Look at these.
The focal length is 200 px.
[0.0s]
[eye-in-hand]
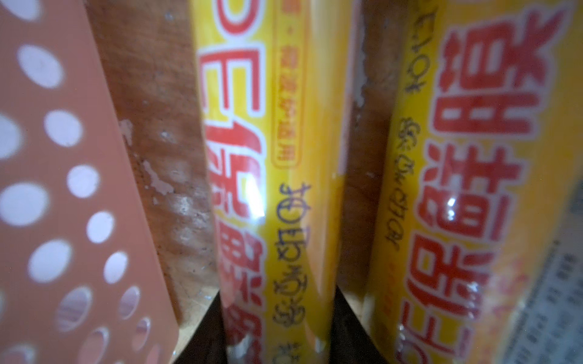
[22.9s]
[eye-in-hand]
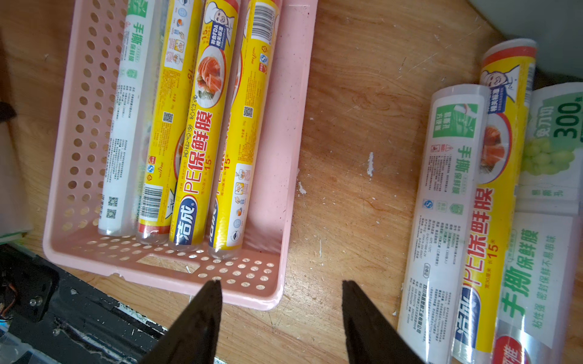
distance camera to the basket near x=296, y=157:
18.5 centimetres.
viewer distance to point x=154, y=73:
25.3 centimetres.
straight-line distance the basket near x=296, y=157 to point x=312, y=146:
8.6 centimetres.
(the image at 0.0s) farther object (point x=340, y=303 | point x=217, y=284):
Point x=217, y=284.
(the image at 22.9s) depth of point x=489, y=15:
22.8 centimetres.
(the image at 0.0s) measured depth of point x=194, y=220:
9.3 centimetres.
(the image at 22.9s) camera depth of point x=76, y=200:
23.2 centimetres.
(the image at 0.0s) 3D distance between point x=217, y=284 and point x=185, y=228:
3.1 centimetres.
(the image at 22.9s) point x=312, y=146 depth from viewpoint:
26.4 centimetres.
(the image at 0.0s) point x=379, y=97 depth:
7.7 centimetres.
